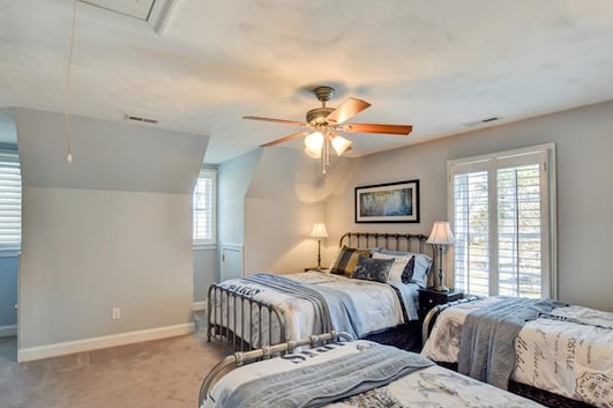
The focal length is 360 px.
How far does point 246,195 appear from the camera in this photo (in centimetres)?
528

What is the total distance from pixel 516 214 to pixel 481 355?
1.58 metres

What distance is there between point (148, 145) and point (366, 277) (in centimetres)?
290

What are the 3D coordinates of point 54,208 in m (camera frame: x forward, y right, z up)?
(3.79, -2.69, -0.05)

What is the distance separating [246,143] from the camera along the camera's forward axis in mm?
4665

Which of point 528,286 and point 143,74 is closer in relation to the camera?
point 143,74

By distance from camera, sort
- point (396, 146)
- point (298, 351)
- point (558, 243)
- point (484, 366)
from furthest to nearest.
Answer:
point (396, 146) → point (558, 243) → point (484, 366) → point (298, 351)

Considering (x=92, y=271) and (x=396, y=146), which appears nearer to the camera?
(x=92, y=271)

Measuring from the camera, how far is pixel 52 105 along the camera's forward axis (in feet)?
10.3

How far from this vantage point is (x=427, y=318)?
3078 mm

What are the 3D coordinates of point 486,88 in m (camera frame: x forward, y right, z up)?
(2.83, 1.37, 0.88)

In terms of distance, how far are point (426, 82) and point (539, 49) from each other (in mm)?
702

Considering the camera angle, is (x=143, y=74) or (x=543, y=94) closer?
(x=143, y=74)

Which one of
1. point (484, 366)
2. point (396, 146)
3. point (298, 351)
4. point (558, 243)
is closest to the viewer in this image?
point (298, 351)

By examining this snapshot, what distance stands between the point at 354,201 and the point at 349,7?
156 inches

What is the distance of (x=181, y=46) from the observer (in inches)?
80.5

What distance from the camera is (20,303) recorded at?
361 centimetres

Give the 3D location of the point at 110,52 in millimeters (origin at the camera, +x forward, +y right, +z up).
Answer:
(2111, -1166, 898)

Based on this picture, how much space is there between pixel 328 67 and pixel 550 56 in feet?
4.43

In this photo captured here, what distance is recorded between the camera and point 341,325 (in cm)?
328

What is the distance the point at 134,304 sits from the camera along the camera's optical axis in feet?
13.9

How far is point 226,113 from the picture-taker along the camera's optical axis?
3.41 meters

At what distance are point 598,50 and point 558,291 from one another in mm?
2164
